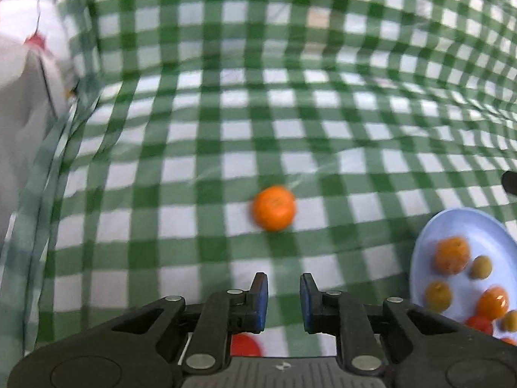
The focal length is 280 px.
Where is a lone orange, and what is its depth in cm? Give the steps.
Position in the image: (273, 208)
Opposite edges: (252, 219), (295, 199)
Apparent size = √((295 − 252)² + (219 − 199)²) = 47 px
Real size ≈ 4.1 cm
Distance = focal length × real size / apparent size = 280 × 4.1 / 47 = 24.4 cm
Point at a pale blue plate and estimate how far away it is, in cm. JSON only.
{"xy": [482, 224], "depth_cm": 27.4}
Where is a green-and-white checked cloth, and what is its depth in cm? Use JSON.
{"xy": [331, 110], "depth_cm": 35.8}
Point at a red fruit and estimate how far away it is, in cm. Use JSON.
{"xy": [245, 345], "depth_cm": 18.0}
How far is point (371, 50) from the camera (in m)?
0.40
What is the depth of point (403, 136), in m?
0.35
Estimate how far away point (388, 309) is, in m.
0.09
